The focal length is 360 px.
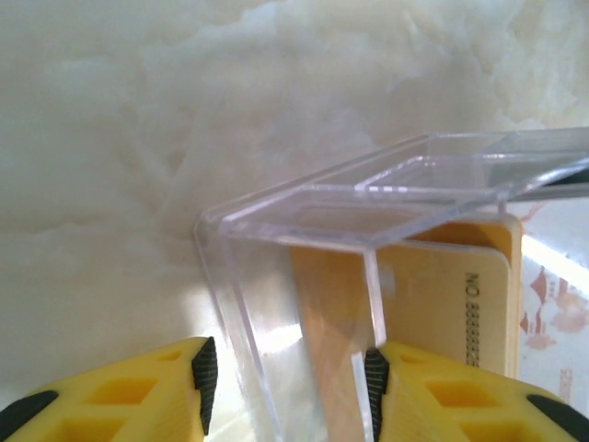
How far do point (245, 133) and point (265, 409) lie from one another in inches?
3.53

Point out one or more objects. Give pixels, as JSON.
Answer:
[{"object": "wall", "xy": [304, 212]}]

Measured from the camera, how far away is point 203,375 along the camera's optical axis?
83 millimetres

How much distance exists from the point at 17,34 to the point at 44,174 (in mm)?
27

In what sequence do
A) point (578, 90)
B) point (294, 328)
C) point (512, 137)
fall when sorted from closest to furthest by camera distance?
point (294, 328)
point (512, 137)
point (578, 90)

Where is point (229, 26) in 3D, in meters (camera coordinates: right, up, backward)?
(-0.015, 0.049, -0.089)

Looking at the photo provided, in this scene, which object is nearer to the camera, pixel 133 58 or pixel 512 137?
pixel 133 58

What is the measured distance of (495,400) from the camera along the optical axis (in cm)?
6.3

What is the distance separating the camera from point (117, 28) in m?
0.077

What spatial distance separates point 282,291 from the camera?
0.115m

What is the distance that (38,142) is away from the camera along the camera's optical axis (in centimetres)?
7.4

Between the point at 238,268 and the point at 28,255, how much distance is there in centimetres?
5.0

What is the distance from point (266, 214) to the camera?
104 millimetres

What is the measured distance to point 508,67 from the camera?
155 mm

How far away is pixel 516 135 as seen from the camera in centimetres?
16.7

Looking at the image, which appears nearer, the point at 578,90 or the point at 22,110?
the point at 22,110

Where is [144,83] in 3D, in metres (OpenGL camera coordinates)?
(-0.033, 0.032, -0.082)

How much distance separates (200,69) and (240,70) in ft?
0.035
